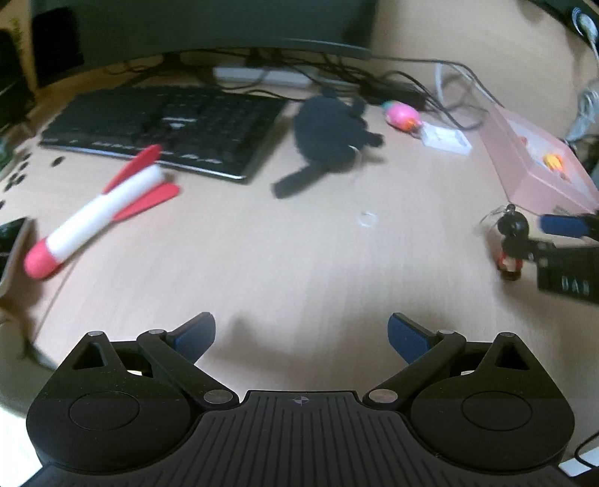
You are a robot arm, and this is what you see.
If you measured from the camera, would pixel <368, 77> or pixel <311, 241> be closer?
Pixel <311, 241>.

Give me the direct distance from pixel <311, 241> to pixel <368, 77>.
35.9 cm.

Depth estimate for pixel <254, 120>, please.
27.0 cm.

i need the depth for pixel <433, 33>
33.7 cm.

Camera-to-pixel <177, 213> range?
23.7 cm.

Guess how far pixel <448, 319> is from the lens.
18.9 cm.

What is the depth value of pixel <345, 208>?
25.2 cm.

